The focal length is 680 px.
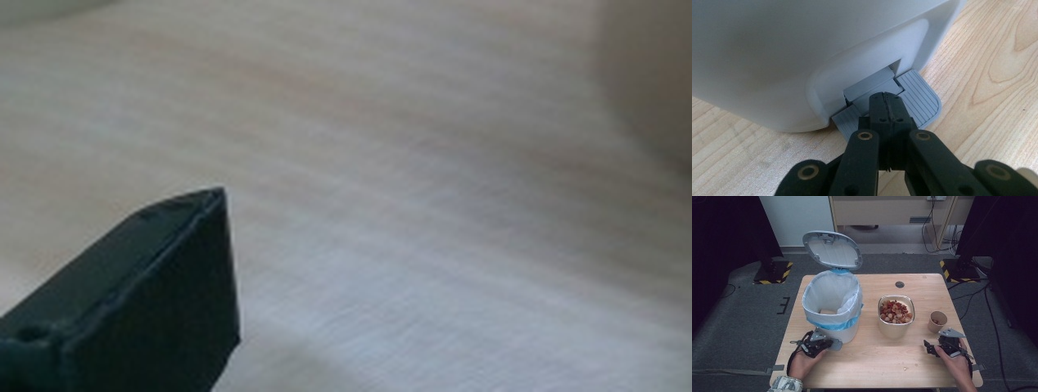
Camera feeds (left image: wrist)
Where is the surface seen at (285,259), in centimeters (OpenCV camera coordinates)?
(-1.0, 1.2, 12.9)

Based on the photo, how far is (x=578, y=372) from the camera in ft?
0.367

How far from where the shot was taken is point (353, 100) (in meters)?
0.143

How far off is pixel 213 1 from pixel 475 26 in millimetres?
60

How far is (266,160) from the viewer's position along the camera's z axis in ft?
0.457

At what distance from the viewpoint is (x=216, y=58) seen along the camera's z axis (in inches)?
6.01

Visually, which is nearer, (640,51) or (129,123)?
(640,51)

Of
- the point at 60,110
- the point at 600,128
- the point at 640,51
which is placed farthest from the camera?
the point at 60,110

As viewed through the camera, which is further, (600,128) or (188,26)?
(188,26)

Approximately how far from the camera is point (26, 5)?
0.158m

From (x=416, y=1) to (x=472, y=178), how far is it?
47 mm

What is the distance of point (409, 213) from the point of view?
0.425ft

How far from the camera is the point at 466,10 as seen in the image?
0.150 meters

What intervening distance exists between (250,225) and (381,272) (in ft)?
0.088

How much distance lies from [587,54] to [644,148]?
25 mm

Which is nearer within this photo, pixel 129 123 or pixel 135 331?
pixel 135 331

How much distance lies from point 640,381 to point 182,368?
0.246 ft

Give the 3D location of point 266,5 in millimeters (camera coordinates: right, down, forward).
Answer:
(-17, -44, 158)

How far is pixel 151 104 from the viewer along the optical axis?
0.489 feet

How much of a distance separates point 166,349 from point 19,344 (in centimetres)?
1.8

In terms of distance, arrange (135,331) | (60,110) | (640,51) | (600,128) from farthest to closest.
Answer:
(60,110)
(600,128)
(640,51)
(135,331)

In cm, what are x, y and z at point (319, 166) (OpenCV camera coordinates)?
(-0.5, -0.6, 13.7)

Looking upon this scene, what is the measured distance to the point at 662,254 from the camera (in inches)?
4.67
